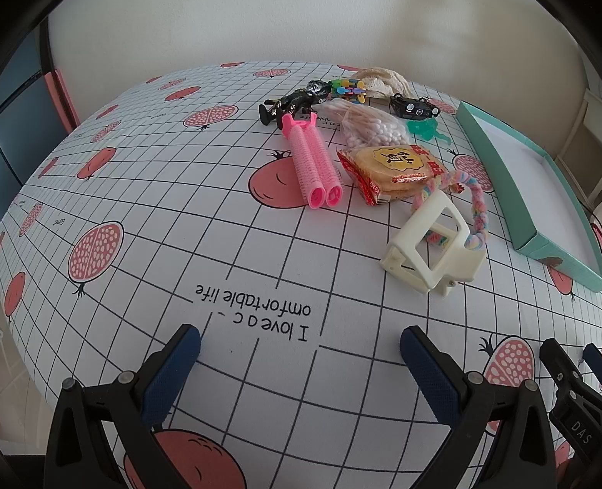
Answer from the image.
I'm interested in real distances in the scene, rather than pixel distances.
[request] Between the spot at column 319, row 261 and the spot at column 374, row 370, what's the distance?
[reply] Approx. 6.6 cm.
[request] Between the spot at column 467, row 302 and the spot at column 342, row 123, what's the distance?
[reply] Approx. 19.1 cm.
[request] Between the spot at column 353, row 360 and the spot at column 405, row 212, what's the distance?
[reply] Approx. 10.9 cm.
[request] What is the depth value of the spot at column 467, row 302?
[reply] Approx. 11.8 cm.
[request] For this image, determine the depth of the spot at column 342, row 123.
[reply] Approx. 21.0 cm.
[request] the depth at the spot at column 319, row 261?
[reply] Approx. 13.1 cm.
[request] Need the closer of the spot at column 405, row 212 and the spot at column 374, row 370 to the camera.
[reply] The spot at column 374, row 370.
[request] Distance to the spot at column 295, row 79 exceeds distance to the spot at column 353, row 360 by how much?
[reply] Approx. 21.9 cm.
